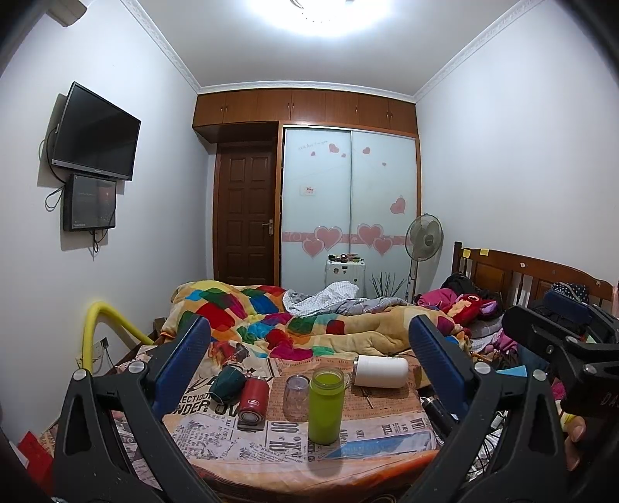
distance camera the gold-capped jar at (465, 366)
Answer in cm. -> Not in view.
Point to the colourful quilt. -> (271, 317)
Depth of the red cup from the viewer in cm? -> 41.9 cm.
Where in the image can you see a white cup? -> (381, 372)
